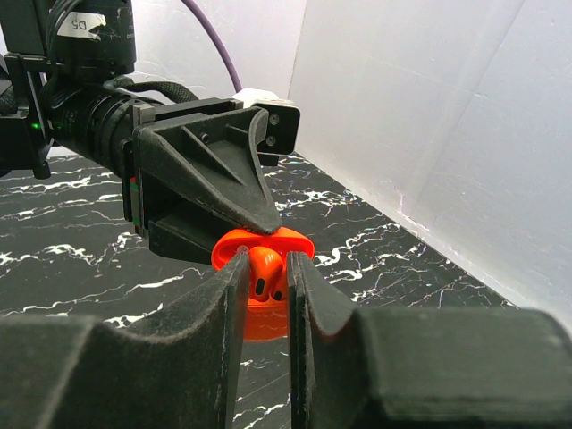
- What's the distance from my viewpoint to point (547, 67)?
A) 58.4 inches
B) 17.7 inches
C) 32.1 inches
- B)
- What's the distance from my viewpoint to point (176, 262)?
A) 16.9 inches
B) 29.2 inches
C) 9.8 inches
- A)
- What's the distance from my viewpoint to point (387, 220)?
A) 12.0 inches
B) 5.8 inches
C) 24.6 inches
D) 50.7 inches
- C)
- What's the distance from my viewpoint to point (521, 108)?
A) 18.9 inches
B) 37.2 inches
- A)
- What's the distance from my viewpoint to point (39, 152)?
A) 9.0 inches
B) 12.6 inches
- A)
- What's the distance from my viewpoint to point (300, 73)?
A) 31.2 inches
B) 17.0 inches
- A)
